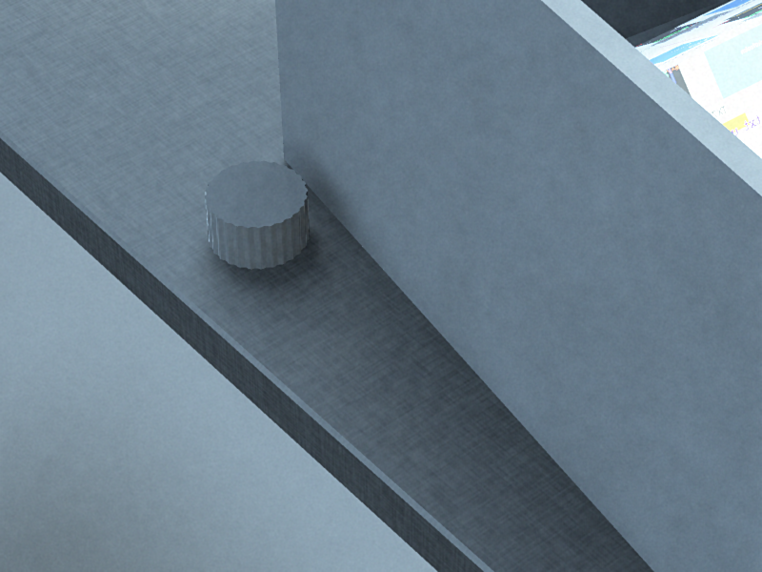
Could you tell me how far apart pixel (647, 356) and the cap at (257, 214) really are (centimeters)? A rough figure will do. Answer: Straight line: 25 cm.
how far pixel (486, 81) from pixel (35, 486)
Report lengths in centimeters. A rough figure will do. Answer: 105 cm
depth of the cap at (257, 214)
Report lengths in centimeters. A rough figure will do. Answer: I'd say 100 cm.
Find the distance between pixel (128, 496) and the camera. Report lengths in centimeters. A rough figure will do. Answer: The camera is 181 cm from pixel (128, 496).
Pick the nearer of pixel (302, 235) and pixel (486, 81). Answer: Pixel (486, 81) is nearer the lens.
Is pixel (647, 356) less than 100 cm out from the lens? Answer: Yes.
